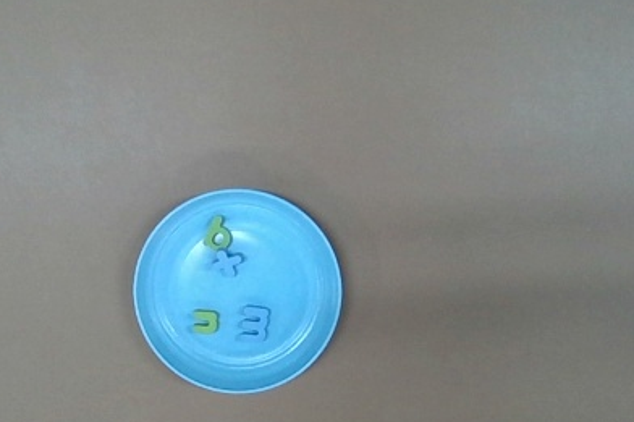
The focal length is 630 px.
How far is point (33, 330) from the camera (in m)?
0.633
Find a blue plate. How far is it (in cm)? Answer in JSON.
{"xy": [291, 254], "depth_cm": 61.6}
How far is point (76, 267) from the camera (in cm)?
62.5
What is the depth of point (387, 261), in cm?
62.1
